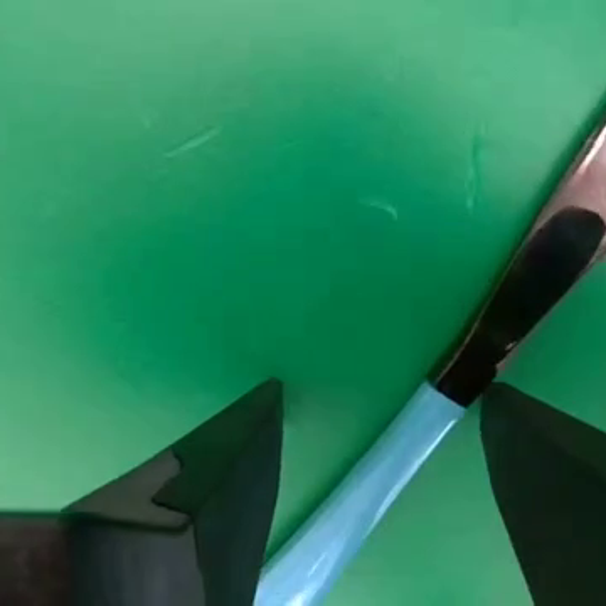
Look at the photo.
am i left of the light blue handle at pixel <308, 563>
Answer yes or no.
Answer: no
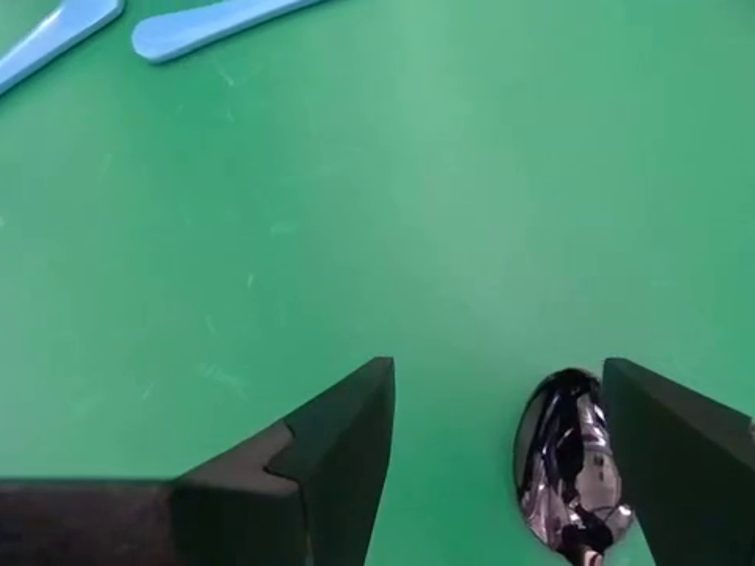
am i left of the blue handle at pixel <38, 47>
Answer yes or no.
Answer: no
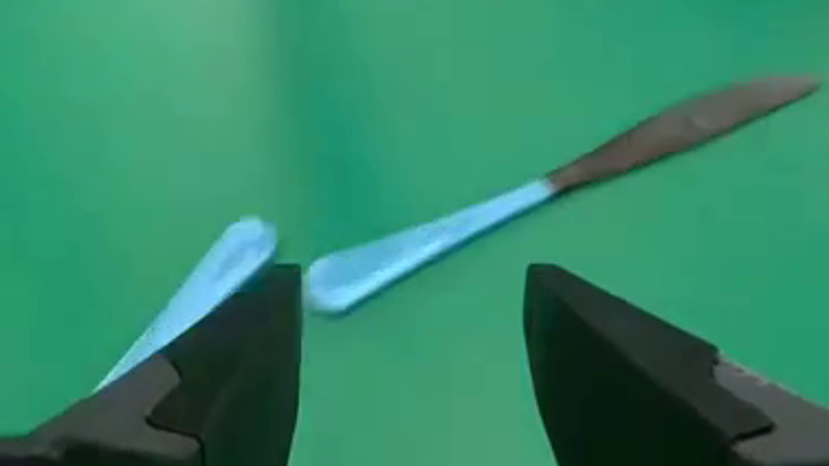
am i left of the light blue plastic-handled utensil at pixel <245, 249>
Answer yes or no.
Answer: no
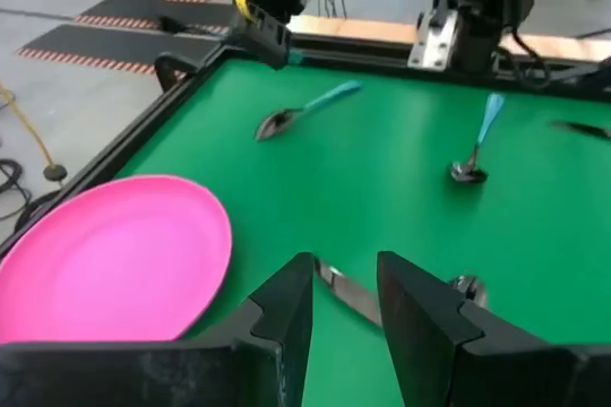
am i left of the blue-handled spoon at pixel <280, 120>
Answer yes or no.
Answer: no
